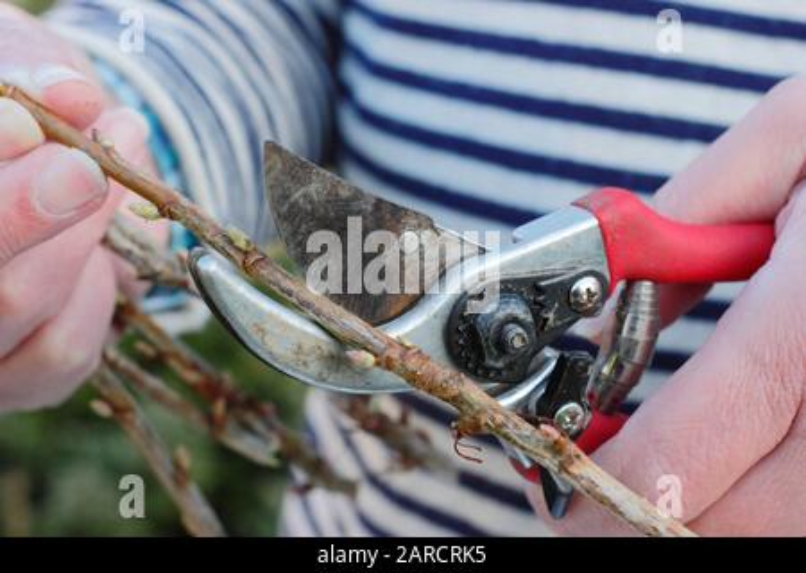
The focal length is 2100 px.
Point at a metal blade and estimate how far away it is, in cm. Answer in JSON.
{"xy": [351, 228], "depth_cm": 49.3}
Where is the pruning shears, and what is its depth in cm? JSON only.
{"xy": [477, 294], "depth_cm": 51.0}
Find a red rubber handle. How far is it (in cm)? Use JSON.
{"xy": [674, 244], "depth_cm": 52.8}
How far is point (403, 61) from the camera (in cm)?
65.8
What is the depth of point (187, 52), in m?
0.682
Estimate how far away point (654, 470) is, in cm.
50.0
